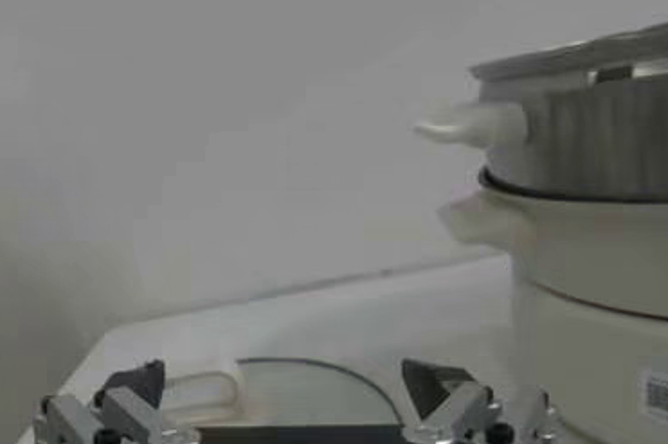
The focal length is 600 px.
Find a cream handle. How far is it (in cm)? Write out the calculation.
Position in the image: (478, 124)
Endpoints: (415, 125), (526, 125)
Size in the image = 526 - 415 = 111 px
Physical size: about 6.1 cm
Depth = focal length * physical size / size in the image = 600 * 6.1 / 111 = 33.0 cm
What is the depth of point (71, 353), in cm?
77.2
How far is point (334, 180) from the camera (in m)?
0.693
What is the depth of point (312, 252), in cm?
71.4
